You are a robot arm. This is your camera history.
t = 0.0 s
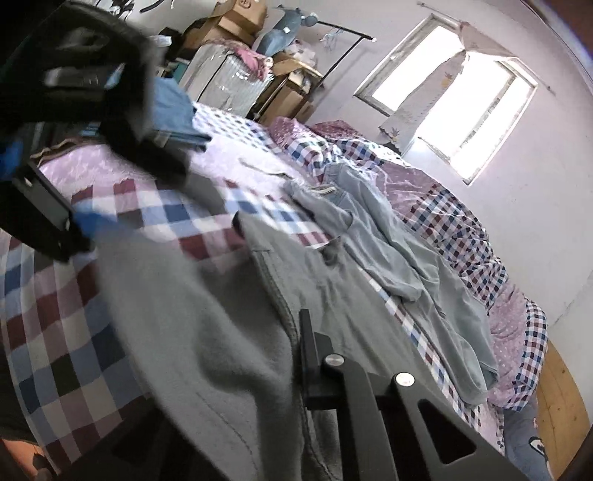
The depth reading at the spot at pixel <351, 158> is eight hundred seventy millimetres.
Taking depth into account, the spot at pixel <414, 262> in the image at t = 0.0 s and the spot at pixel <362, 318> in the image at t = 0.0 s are four hundred twenty-one millimetres apart.
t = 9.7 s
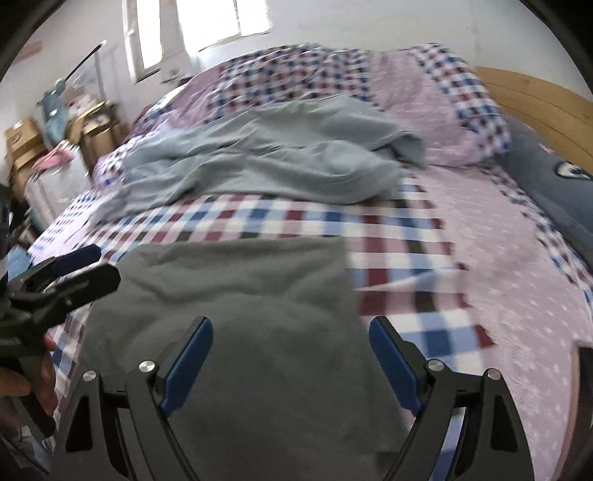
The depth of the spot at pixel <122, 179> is four hundred eighty-seven millimetres.
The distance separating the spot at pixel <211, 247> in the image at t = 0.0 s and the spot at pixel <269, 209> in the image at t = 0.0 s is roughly one hundred fifty-nine millimetres.
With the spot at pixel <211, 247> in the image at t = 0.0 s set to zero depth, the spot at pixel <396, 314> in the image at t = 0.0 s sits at one hundred sixty-nine millimetres.
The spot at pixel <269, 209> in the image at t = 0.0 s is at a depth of three hundred thirty-three millimetres.
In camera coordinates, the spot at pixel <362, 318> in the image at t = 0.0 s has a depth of two hundred twenty-eight millimetres.
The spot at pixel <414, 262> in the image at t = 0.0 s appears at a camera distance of five hundred fifty-eight millimetres.
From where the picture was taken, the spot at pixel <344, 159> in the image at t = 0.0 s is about seven hundred fifty-one millimetres away.
